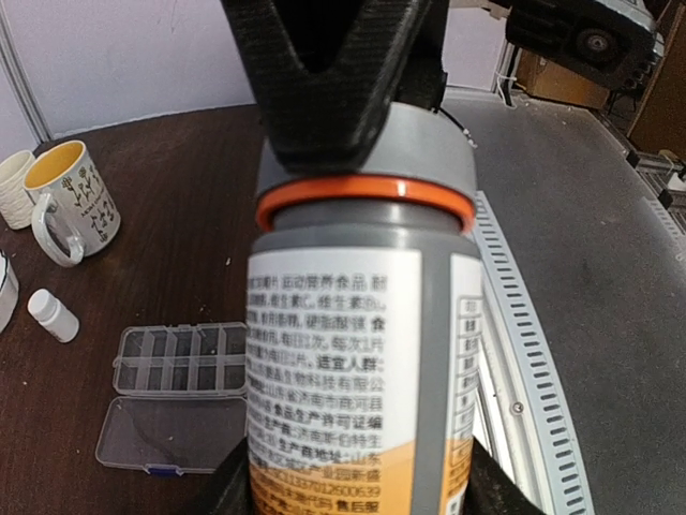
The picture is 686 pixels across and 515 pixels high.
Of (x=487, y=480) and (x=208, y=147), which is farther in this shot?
(x=208, y=147)

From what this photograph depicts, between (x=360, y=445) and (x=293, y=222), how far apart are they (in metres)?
0.040

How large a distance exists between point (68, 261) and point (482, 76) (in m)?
0.765

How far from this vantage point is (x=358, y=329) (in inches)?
2.17

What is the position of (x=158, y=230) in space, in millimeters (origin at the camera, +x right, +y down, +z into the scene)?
(-236, -47, 394)

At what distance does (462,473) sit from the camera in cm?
6.4

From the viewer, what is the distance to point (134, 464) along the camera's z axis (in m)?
0.234

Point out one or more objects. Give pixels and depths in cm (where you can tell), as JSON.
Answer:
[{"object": "clear pill box", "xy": [177, 359]}, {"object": "small white bottle", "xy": [51, 314], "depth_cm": 26.7}]

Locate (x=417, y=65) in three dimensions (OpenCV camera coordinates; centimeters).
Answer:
(2.4, -7.6, 12.0)

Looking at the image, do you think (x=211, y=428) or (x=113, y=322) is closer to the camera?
(x=211, y=428)

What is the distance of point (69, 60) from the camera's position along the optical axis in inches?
19.27

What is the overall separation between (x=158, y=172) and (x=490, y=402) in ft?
1.683

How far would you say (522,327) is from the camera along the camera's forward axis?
12.82 inches

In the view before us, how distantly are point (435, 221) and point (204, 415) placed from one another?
0.278 m

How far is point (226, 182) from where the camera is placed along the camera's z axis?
17.65 inches

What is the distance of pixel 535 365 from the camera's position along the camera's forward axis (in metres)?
0.301

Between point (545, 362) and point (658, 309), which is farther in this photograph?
point (658, 309)

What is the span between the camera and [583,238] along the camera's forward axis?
1.326 feet
